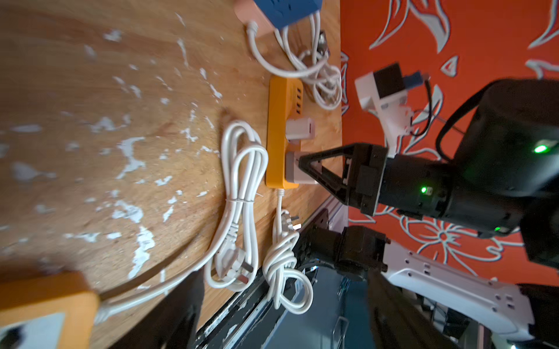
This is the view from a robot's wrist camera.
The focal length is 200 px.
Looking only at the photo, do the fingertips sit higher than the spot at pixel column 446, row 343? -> Yes.
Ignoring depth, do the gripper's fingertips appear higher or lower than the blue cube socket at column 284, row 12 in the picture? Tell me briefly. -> In the picture, the gripper's fingertips appear lower than the blue cube socket at column 284, row 12.
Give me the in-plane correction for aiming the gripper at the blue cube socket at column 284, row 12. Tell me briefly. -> Adjust 0 cm to the right and 14 cm up.
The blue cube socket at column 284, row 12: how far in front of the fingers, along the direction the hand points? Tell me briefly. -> 21 cm in the pointing direction.
